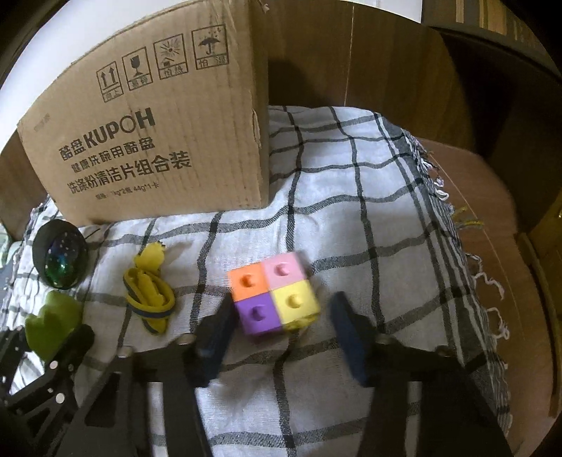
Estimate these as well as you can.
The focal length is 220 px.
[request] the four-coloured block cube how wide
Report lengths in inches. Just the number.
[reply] 1.6
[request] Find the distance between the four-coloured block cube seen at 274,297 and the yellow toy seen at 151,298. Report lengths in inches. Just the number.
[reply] 3.1
